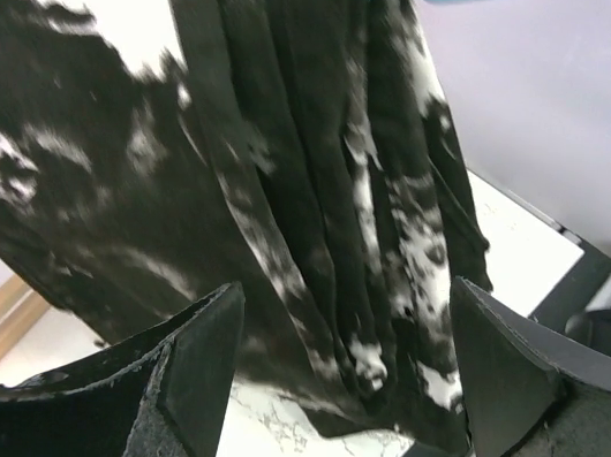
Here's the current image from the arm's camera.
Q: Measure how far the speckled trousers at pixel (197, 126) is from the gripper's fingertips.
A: about 3.3 inches
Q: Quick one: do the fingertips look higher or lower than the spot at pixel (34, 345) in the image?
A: higher
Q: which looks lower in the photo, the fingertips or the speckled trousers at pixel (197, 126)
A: the fingertips
